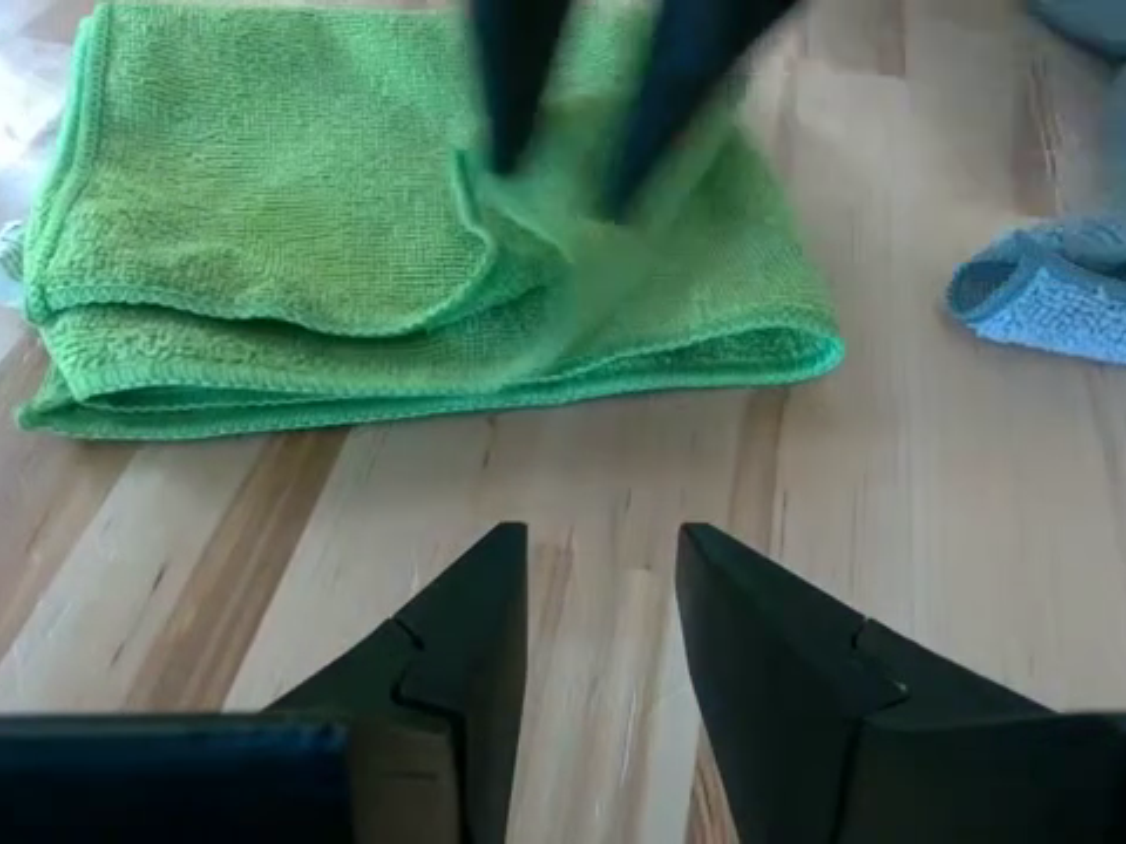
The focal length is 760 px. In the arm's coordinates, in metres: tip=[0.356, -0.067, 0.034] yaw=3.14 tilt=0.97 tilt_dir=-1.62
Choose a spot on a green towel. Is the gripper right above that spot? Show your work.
Green towel: at (296, 277)
Spot straight below the gripper: (583, 667)
Error right in the image ≈ -0.063 m
Error up in the image ≈ 0.076 m
Image right, in the arm's axes = (cos(yaw), sin(yaw)) = (cos(3.14), sin(3.14)) = (-1.000, 0.002)
Image up, in the arm's axes = (-sin(yaw), cos(yaw)) = (-0.002, -1.000)
Move = error right · image right + error up · image up = -0.063 · (-1.000, 0.002) + 0.076 · (-0.002, -1.000) = (0.063, -0.076) m
Target = tip + move = (0.356, -0.067) + (0.063, -0.076) = (0.419, -0.143) m
Distance to move = √(0.063² + (-0.076)²) = 0.099 m
Lined up (within 0.02 m)? 0.099 ≥ 0.02, so no
